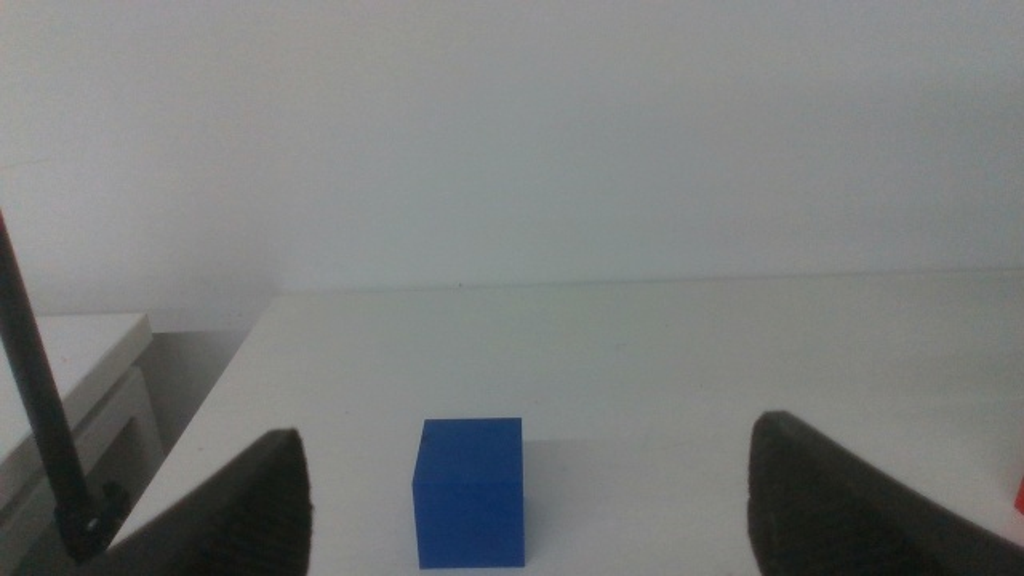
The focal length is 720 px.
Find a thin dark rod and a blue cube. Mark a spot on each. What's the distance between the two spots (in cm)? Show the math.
Thin dark rod: pixel (40, 400), depth ≈ 40.8 cm
Blue cube: pixel (471, 492), depth ≈ 32.0 cm
Gap across the image ≈ 24.7 cm
Depth gap = 40.8 − 32.0 = 8.8 cm
Distance = √(gap across the image² + depth gap²) = √(24.7² + 8.8²) = 26.2 cm
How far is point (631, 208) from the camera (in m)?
0.62
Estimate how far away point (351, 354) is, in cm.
55.0
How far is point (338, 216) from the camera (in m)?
0.62
